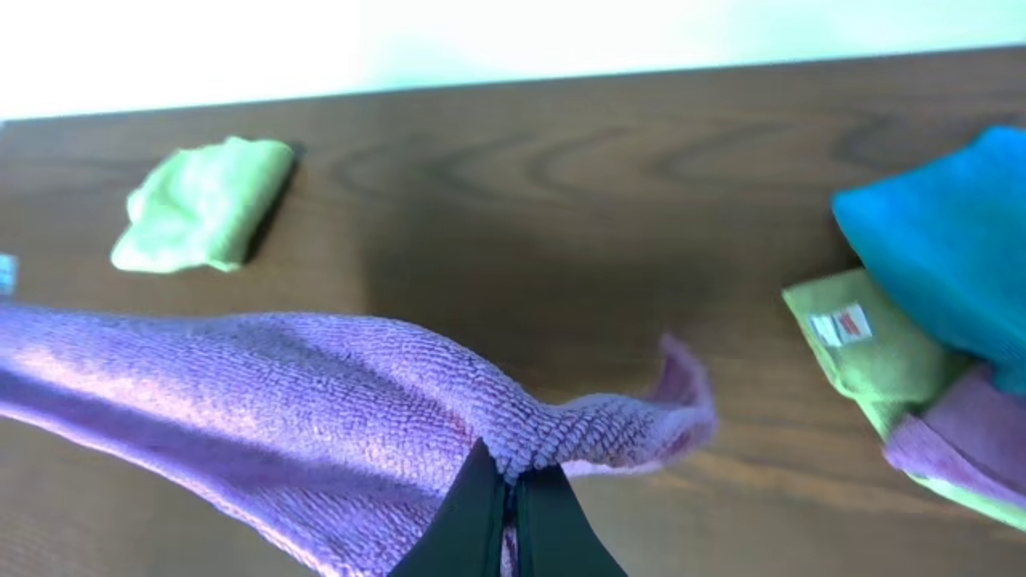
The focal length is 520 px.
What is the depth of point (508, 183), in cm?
46.0
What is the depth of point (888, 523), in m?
0.296
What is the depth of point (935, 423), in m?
0.284
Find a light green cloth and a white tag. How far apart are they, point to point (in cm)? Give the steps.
Light green cloth: pixel (892, 369), depth: about 30.8 cm
White tag: pixel (842, 329), depth: about 32.4 cm
Gap in the image plane: about 3.0 cm
Depth gap = 32.4 - 30.8 = 1.6 cm
Straight-line distance = sqrt(gap in the image plane^2 + depth gap^2) = sqrt(3.0^2 + 1.6^2) = 3.4 cm
